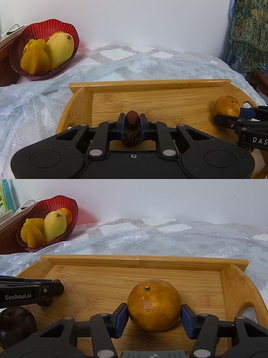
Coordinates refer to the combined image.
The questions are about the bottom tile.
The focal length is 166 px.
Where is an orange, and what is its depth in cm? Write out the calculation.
Position in the image: (154, 305)
Edge pixels: (126, 303), (181, 307)
Size in the image = √((181 - 126)² + (307 - 303)²) = 55 px
Actual size ≈ 4.5 cm
Depth = focal length · actual size / size in the image = 166 · 4.5 / 55 = 13.6 cm
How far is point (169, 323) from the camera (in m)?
0.129
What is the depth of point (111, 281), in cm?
23.6
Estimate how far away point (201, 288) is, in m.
0.208
